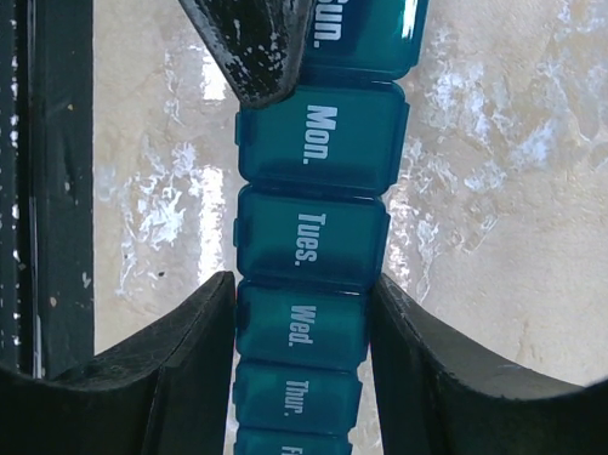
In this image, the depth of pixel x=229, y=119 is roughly 10.1 inches.
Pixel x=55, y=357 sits 10.7 inches from the camera.
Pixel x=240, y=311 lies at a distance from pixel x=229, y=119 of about 5.8 inches.
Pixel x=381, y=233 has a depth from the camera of 5.1 inches.
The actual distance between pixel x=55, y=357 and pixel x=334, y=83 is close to 9.5 inches.
